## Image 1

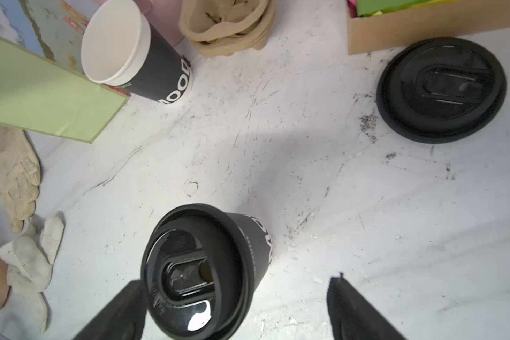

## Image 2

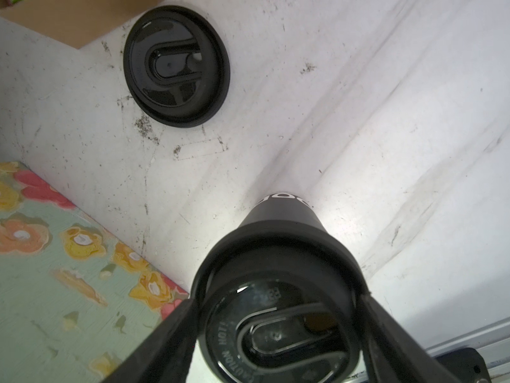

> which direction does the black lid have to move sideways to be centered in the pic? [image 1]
left
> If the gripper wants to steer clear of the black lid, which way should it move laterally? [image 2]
right
